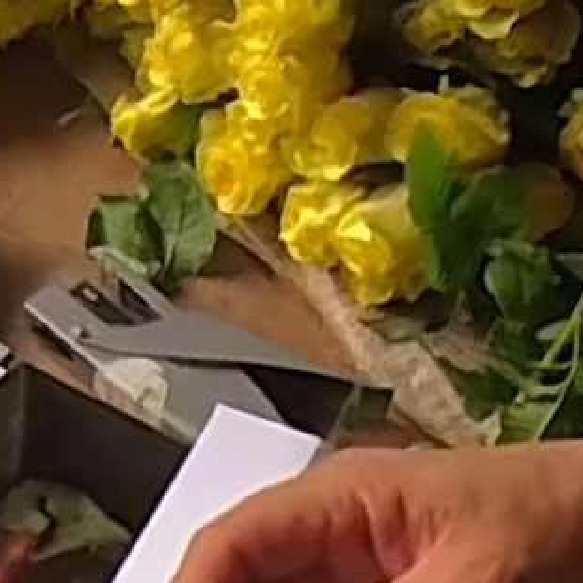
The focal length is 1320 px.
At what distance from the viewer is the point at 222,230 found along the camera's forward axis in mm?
616

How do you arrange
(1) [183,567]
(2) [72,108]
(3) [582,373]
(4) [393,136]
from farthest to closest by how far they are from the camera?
(2) [72,108] > (4) [393,136] > (3) [582,373] > (1) [183,567]

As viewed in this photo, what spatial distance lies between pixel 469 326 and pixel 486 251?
64 millimetres

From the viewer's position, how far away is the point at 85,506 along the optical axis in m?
0.483

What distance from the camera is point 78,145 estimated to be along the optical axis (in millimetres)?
647

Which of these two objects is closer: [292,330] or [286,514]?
[286,514]

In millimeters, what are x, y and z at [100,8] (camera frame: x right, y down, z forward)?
(-98, -146, 670)

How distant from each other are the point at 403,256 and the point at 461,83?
78 millimetres

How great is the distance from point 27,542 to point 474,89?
0.834 feet

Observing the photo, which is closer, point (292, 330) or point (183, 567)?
point (183, 567)

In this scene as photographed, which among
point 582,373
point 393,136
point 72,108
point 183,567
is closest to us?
point 183,567

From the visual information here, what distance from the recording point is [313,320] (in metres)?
0.593

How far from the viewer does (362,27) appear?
57.5cm

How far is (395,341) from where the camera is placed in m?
0.587

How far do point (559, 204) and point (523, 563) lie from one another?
30.4cm

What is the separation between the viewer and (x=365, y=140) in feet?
1.831

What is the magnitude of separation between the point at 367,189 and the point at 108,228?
125 millimetres

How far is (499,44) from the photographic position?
561mm

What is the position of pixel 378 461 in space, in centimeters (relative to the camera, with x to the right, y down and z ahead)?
(2.0, 3.9, 30.3)

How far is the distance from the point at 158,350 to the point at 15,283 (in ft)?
0.289

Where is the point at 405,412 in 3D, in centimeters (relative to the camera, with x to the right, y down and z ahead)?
(4.8, 5.1, 56.0)

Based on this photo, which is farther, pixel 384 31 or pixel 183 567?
pixel 384 31

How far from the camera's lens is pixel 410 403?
1.847 ft
